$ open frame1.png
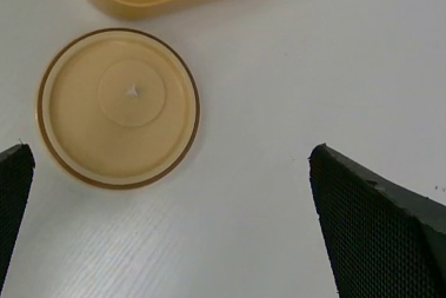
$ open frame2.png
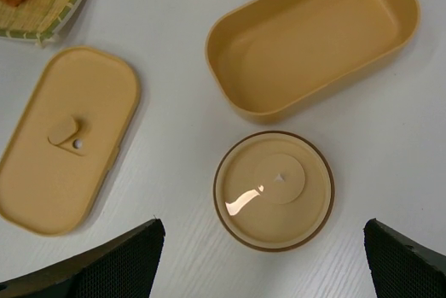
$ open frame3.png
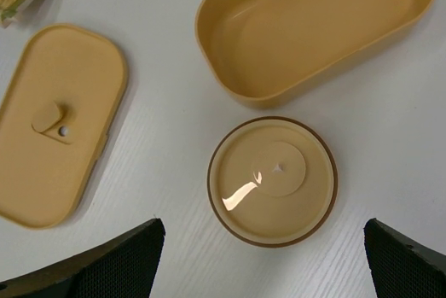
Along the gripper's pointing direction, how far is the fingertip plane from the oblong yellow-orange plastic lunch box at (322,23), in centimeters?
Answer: 21.5
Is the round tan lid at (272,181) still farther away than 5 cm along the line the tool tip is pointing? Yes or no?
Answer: Yes
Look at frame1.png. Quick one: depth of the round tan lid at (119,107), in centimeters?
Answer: 31.5
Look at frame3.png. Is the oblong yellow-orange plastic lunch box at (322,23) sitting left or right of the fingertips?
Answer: right
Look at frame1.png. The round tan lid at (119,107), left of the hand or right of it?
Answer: left
